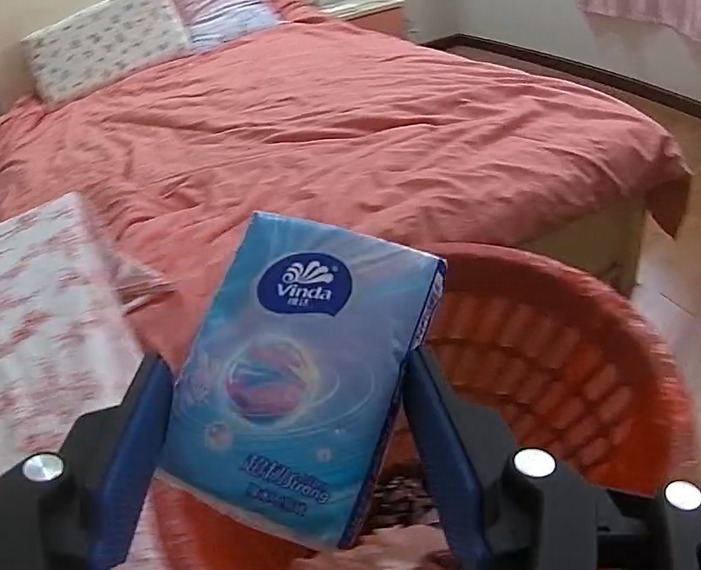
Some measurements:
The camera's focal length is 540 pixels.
The orange basket near 597,364 from point 281,68, distance, in cm? Reply in plain English.
It comes to 158.8cm.
Find out if the bed near 337,129 is farther than 200cm from the camera
Yes or no?
no
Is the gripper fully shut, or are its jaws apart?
The gripper is open, with its jaws apart around the item between them.
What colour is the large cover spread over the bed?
The cover on the bed is coral pink.
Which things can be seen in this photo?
Bed, pillows, tissue pack, plastic basket, patterned fabric, curtain, gripper jaws
